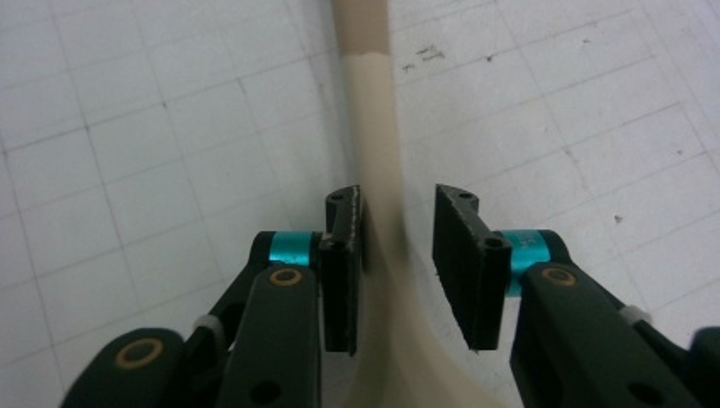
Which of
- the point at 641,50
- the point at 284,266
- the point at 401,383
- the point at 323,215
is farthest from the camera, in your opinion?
the point at 641,50

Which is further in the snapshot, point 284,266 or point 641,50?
point 641,50

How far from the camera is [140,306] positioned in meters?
0.104

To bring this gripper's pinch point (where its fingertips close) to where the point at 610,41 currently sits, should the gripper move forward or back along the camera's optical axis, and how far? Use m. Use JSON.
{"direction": "forward", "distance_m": 0.022}

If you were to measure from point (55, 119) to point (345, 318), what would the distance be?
0.109 m

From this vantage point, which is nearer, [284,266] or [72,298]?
[284,266]

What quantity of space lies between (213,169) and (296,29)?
0.179 feet

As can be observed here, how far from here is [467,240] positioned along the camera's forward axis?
2.95 inches

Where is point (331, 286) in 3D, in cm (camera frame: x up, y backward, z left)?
(-1.6, -7.1, 0.5)

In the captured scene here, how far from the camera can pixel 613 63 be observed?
0.132m

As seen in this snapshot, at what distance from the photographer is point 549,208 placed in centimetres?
12.0

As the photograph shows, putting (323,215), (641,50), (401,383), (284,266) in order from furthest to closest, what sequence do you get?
(641,50) > (323,215) > (401,383) > (284,266)

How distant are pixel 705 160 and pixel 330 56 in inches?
5.32

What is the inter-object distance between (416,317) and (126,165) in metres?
0.096

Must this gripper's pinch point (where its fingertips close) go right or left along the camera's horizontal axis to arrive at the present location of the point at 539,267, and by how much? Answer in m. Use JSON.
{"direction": "right", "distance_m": 0.025}

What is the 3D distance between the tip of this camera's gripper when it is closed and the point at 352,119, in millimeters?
36

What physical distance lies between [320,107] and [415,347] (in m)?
0.077

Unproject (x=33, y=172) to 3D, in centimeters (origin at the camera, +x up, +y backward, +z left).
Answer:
(0.9, -10.8, 9.7)

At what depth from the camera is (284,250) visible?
0.254 feet

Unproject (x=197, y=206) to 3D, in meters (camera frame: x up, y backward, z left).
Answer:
(-0.001, -0.110, 0.049)

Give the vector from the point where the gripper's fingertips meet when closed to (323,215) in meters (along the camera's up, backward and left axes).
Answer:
(0.003, -0.001, 0.020)

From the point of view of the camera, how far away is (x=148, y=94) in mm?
115

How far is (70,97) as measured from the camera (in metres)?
0.113

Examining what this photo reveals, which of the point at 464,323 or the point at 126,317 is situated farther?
the point at 126,317

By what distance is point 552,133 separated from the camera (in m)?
0.125

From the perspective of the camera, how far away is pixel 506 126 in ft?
0.407

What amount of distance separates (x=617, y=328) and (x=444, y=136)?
0.079 meters
